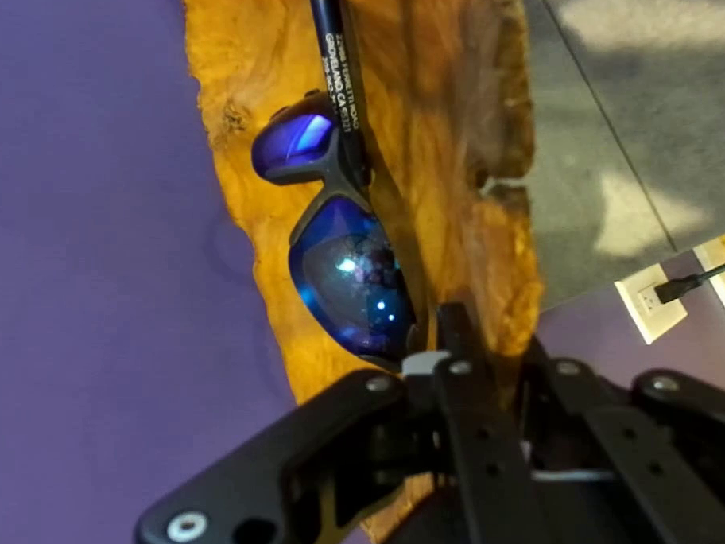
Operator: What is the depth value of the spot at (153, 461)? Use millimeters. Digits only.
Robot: 339
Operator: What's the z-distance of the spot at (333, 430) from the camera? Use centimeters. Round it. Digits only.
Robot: 11
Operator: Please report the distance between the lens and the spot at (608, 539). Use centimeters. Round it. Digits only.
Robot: 8
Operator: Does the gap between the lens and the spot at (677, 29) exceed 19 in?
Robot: No.
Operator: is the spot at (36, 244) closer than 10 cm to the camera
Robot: No.
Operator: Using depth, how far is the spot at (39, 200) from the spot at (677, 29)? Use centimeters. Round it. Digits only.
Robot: 36
